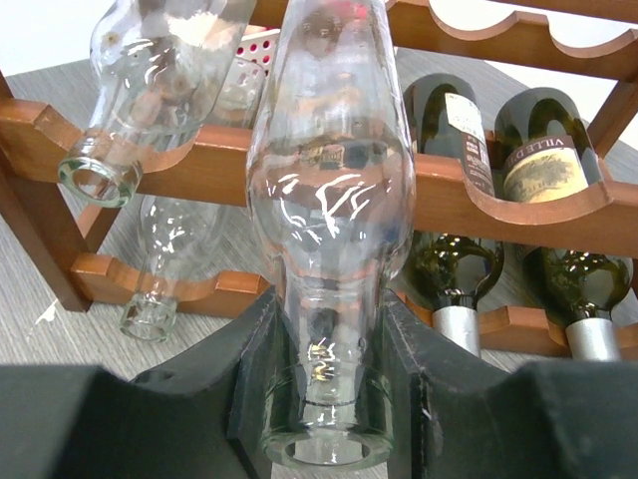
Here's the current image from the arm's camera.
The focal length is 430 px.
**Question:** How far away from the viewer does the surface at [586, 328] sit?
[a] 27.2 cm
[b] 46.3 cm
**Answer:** a

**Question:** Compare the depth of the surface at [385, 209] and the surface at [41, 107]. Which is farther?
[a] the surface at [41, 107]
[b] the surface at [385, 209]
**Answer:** a

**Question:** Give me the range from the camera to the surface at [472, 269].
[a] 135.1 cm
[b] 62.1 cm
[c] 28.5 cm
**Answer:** c

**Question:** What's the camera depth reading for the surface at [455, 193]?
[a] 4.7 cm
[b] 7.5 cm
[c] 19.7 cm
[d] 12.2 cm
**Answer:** c

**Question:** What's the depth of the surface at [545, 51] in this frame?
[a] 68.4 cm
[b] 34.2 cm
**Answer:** b

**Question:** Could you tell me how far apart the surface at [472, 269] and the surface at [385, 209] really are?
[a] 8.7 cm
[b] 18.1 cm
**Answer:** b

